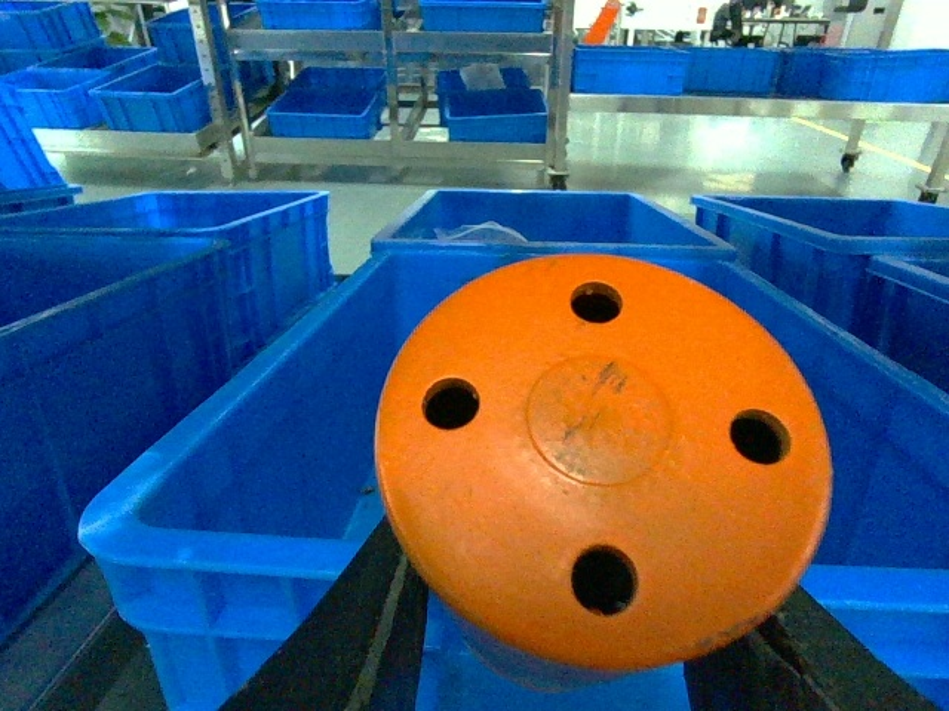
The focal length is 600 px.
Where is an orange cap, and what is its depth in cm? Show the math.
Location: (604, 458)
Edge pixels: (396, 360), (806, 565)
Size in pixels = sqrt((806 - 396)**2 + (565 - 360)**2) = 458 px
Physical size ~ 5.0 cm
Depth = focal length * physical size / size in pixels = 600 * 5.0 / 458 = 6.6 cm
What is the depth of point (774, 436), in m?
0.064
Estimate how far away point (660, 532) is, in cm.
6.1
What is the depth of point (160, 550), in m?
0.159
